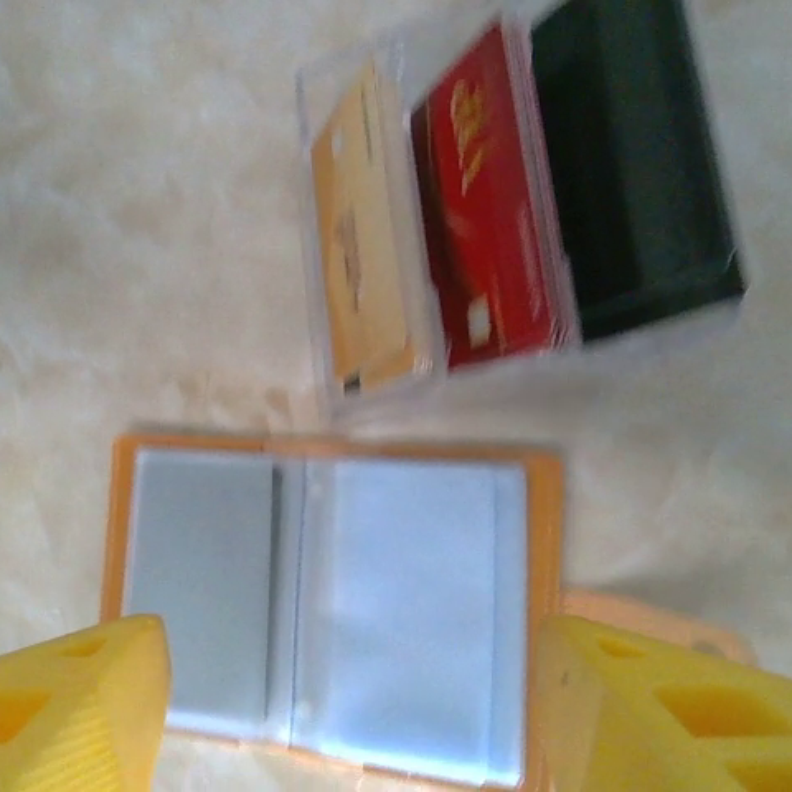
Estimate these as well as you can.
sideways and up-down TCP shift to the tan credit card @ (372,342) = 0.007 m to the right, 0.006 m up
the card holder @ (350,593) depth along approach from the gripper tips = 0.093 m
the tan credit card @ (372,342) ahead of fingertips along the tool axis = 0.109 m
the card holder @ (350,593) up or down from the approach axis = down
